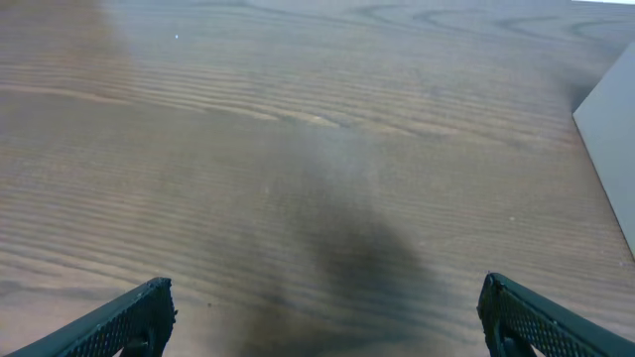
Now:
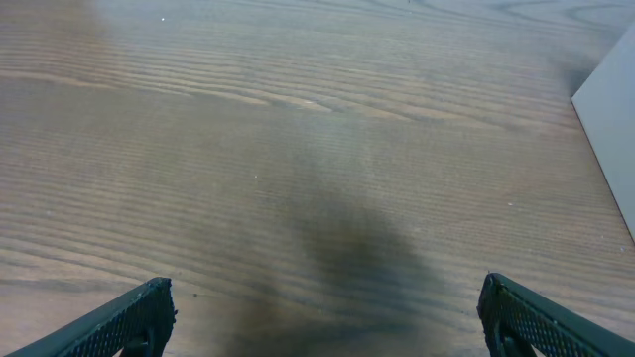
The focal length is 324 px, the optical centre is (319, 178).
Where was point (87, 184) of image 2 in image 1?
[107, 197]
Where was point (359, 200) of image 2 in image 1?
[366, 214]
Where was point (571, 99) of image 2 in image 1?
[573, 115]
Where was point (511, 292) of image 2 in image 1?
on the gripper
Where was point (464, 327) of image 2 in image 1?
[467, 339]
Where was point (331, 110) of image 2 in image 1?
[339, 125]
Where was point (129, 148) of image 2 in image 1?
[146, 162]
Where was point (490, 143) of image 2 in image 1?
[493, 158]
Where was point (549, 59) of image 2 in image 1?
[551, 75]
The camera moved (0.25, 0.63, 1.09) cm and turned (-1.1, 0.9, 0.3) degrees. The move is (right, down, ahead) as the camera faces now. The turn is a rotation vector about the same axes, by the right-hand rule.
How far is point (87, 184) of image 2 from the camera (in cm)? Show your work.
In image 1: (107, 197)
Lens distortion: small
Corrected for the turn = (107, 197) rotated by (1.1, -0.9, -0.3) degrees = (100, 192)
Disparity in x = 100 - 87 = 13 px
Pixels from centre = 100 - 319 = -219 px
Depth = (focal length * move right - pixels from centre * move ahead) / disparity = (324 * 0.25 - (-219) * 1.09) / 13 = (81 - (-238.71)) / 13 = 319.71 / 13 = 24.6 cm
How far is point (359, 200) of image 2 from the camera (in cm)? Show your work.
In image 1: (366, 214)
Lens distortion: small
Corrected for the turn = (366, 214) rotated by (1.1, -0.9, -0.3) degrees = (361, 207)
Disparity in y = 207 - 200 = 7 px, too small to triangulate
Estimated depth: about 24.4 cm
